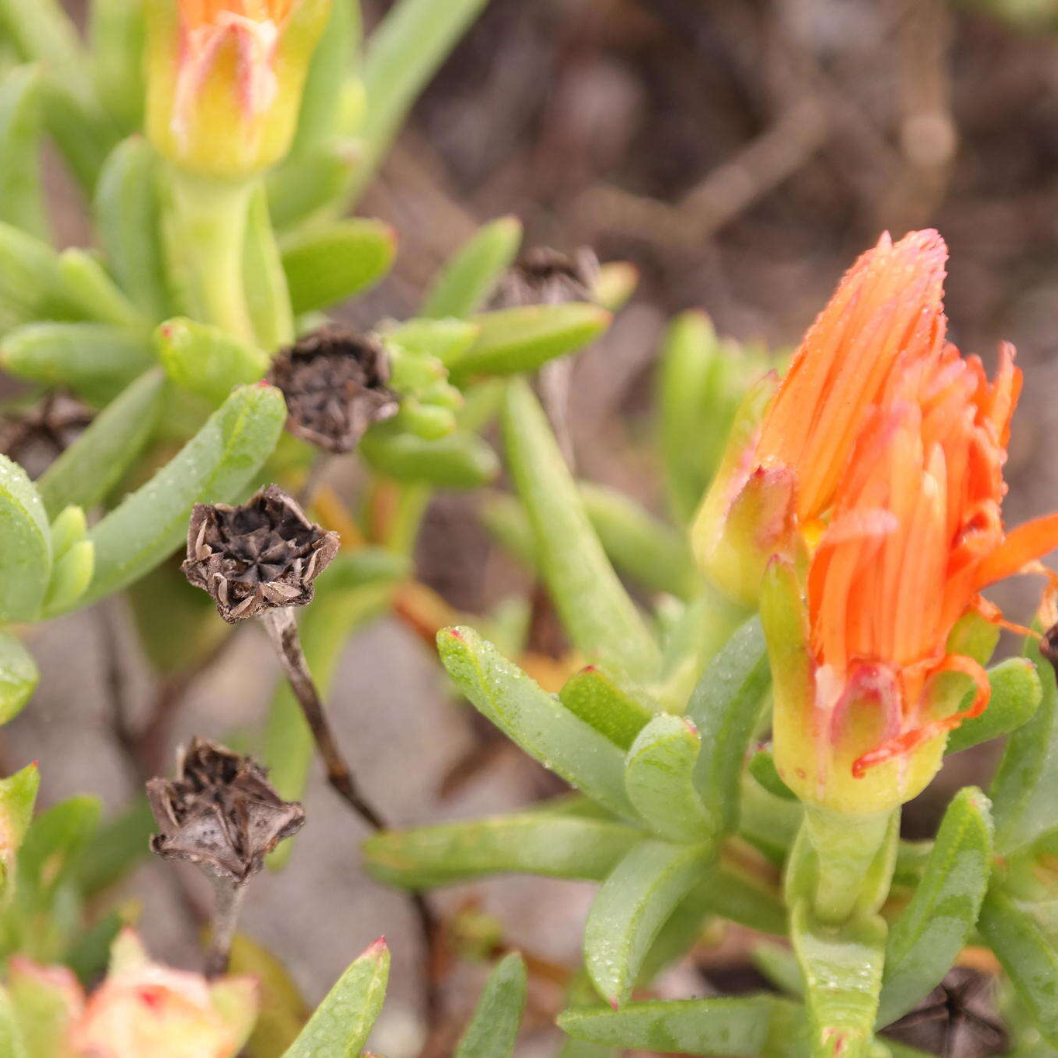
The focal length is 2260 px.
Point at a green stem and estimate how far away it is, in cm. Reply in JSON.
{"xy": [211, 248], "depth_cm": 14.8}
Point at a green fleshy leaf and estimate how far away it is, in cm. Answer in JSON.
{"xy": [573, 548], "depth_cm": 15.1}
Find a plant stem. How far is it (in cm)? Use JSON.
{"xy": [316, 711], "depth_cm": 14.1}
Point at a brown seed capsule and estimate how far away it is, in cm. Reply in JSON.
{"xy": [256, 554], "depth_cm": 12.7}
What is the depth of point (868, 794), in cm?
11.9
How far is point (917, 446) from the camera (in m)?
0.110
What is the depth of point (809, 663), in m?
0.118
